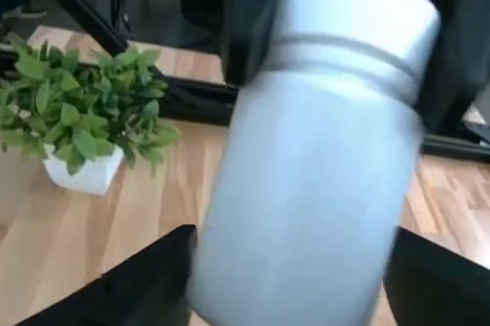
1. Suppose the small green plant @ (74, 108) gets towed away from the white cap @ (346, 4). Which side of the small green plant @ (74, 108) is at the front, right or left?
left
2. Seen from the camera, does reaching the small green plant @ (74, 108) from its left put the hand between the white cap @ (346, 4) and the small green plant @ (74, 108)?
no
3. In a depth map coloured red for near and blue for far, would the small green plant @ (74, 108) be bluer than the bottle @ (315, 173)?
yes
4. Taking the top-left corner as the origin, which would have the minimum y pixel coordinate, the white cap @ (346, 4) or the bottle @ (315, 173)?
the white cap
